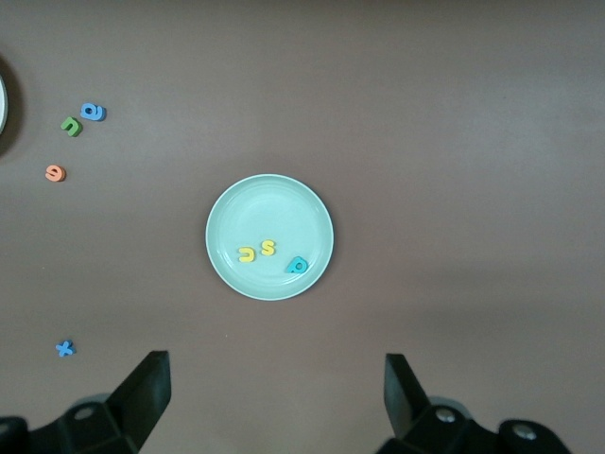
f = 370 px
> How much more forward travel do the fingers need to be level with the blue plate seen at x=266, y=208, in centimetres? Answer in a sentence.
Ignoring sideways offset, the blue plate seen at x=266, y=208 is ahead of the fingertips along the gripper's pointing direction by 43 cm.
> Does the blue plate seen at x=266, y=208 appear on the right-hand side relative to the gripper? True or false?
False
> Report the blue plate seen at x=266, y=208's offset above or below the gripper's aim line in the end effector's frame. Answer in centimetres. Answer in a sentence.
The up/down offset of the blue plate seen at x=266, y=208 from the tool axis, in the gripper's own frame, is 4 cm up.
